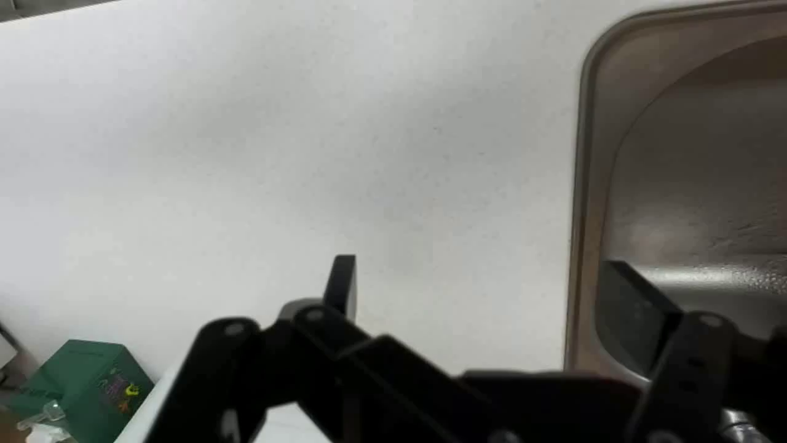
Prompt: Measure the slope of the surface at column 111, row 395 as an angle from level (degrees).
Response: 86

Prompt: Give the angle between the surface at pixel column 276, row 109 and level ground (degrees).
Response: 0

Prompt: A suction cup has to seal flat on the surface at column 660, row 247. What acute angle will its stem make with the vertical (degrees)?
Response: 1

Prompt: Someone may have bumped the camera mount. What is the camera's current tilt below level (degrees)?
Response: 52

